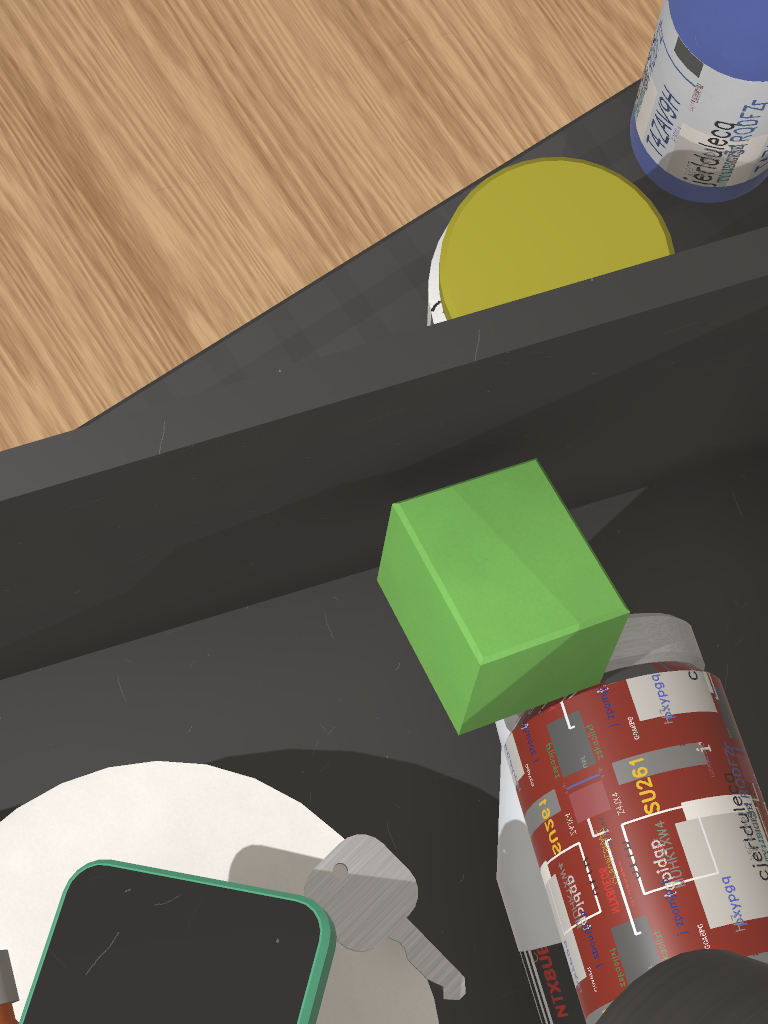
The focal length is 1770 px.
The spot at (462, 715) — depth?
Options: 21.1 centimeters | 46.1 centimeters
46.1 centimeters
So how far away from us is the jar at pixel (643, 814) in this picture?
Options: 26.8 centimeters | 46.5 centimeters
46.5 centimeters
Estimate the distance between the camera and the key at pixel (378, 907).
Options: 30.3 centimeters | 19.9 centimeters | 46.0 centimeters | 13.1 centimeters
46.0 centimeters
